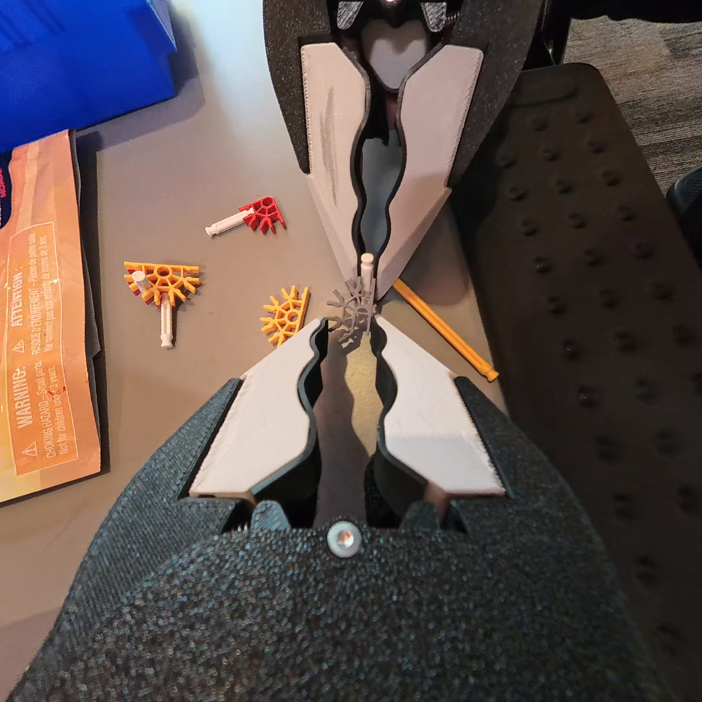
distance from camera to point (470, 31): 97 millimeters.
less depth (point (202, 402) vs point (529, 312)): Point (529, 312).
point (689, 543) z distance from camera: 111 millimeters.
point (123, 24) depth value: 182 millimeters.
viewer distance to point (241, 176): 203 millimeters.
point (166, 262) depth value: 191 millimeters.
